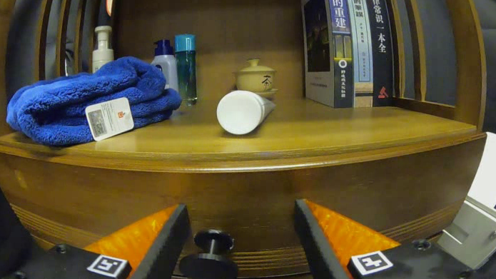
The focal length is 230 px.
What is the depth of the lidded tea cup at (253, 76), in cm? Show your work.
True size ≈ 7.6 cm
Edges: (237, 71), (274, 82)
Apparent size = sqrt((274 - 237)^2 + (82 - 71)^2) = 39 px
Depth = focal length * true size / apparent size = 230 * 7.6 / 39 = 44.8 cm
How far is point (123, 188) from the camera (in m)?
0.15
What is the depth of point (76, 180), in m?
0.15
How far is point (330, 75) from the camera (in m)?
0.35
